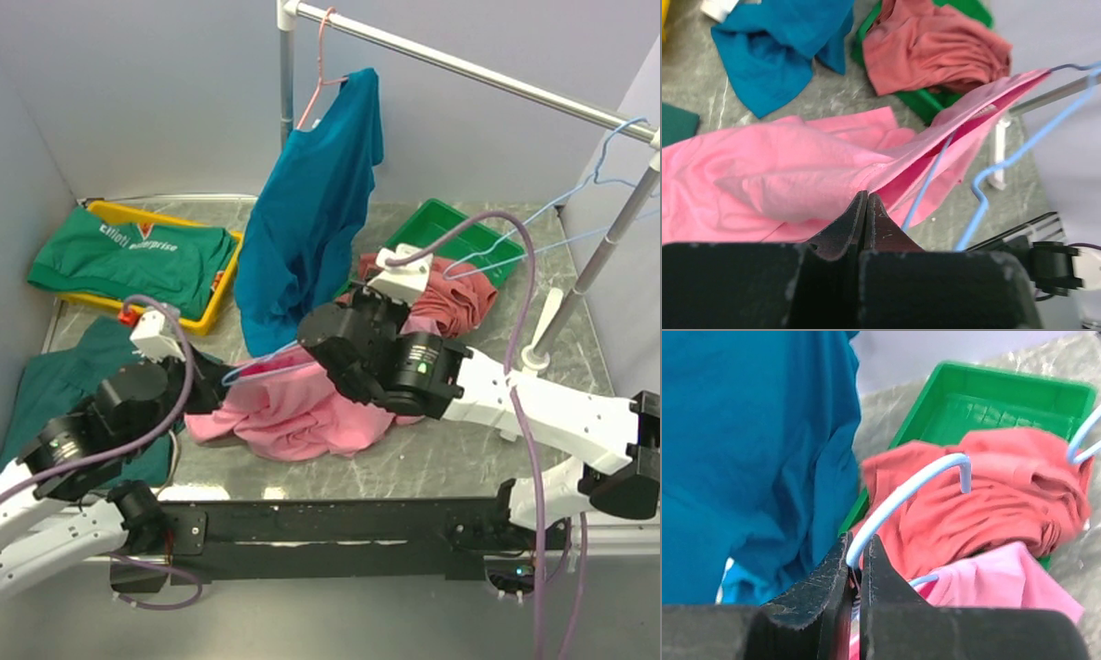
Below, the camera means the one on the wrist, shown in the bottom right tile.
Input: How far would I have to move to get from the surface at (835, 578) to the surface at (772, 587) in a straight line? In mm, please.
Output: 428 mm
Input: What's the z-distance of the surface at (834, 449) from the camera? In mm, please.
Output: 569 mm
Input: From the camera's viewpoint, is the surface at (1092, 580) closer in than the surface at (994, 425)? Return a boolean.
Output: true
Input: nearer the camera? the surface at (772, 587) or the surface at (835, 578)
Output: the surface at (835, 578)
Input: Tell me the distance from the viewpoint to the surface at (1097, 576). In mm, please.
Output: 450 mm
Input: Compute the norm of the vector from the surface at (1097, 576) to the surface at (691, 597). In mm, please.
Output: 452 mm
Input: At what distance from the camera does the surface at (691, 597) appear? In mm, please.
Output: 304 mm
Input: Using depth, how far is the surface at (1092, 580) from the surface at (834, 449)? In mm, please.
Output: 394 mm
